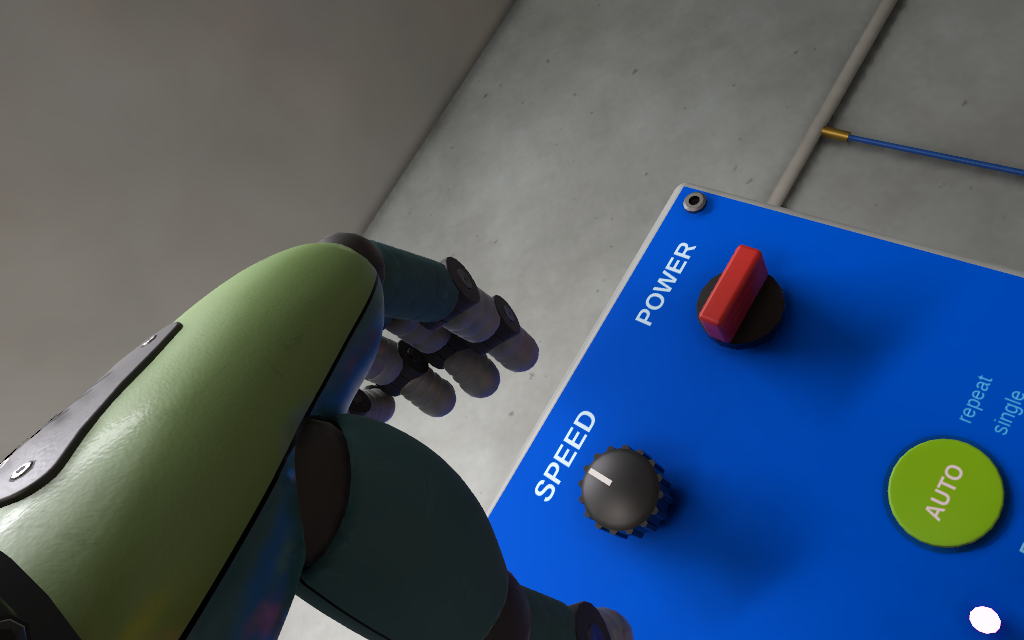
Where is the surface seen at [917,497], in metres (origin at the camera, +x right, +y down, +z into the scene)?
(0.132, 0.058, 0.212)

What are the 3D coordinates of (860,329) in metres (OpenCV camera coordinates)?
(0.130, 0.004, 0.243)

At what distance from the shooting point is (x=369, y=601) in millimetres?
98

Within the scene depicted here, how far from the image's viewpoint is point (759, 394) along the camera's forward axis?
0.251 metres

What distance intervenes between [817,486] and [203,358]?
21.0cm

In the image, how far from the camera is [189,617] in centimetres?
7.0

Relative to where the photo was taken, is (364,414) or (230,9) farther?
(230,9)

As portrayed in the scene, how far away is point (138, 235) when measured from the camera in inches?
54.11

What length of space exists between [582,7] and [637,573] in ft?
5.836

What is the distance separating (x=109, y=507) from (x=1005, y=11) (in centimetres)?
159.6

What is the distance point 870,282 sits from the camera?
0.814 feet

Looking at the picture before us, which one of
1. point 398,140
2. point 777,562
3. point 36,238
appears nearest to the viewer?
point 777,562

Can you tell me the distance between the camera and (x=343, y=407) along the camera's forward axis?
0.358 feet

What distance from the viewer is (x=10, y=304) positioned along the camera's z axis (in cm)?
125.1

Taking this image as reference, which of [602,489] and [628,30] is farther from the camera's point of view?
[628,30]

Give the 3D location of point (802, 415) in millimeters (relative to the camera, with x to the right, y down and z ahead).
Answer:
(107, 35, 241)

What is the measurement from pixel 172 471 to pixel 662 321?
0.230 metres

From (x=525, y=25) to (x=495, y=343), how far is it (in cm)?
183.2

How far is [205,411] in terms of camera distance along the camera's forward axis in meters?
0.086

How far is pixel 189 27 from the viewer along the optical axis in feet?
4.275

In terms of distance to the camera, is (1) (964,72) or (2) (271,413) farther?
(1) (964,72)

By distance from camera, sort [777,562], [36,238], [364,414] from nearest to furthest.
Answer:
[364,414] → [777,562] → [36,238]

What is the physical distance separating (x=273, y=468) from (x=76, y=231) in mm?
1471
